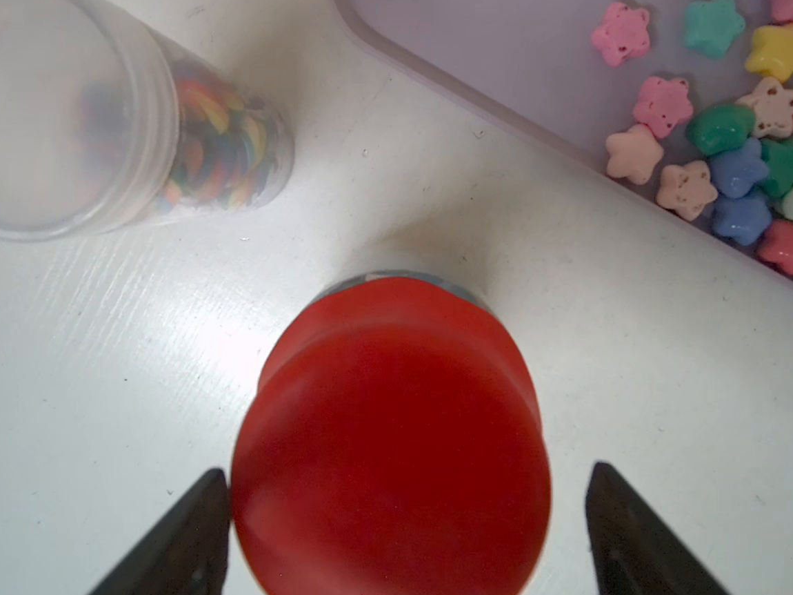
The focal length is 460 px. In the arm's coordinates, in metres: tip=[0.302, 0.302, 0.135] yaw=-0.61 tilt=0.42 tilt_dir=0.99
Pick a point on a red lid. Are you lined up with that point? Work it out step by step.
Red lid: pixel (394, 484)
Spot straight below the gripper: (400, 496)
Offset right in the picture ≈ -0.001 m
Offset up in the picture ≈ 0.005 m
Picture right, in the arm's axes = (cos(yaw), sin(yaw)) = (cos(-0.61), sin(-0.61)) = (0.820, -0.573)
Picture up, in the arm's axes = (-sin(yaw), cos(yaw)) = (0.573, 0.820)
Move = offset right × picture right + offset up × picture up = -0.001 × (0.820, -0.573) + 0.005 × (0.573, 0.820) = (0.002, 0.005) m
New position = tip + move = (0.302, 0.302) + (0.002, 0.005) = (0.304, 0.307) m
Length of the move = √(0.002² + 0.005²) = 0.005 m
Lined up (within 0.02 m)? 0.005 < 0.02, so yes
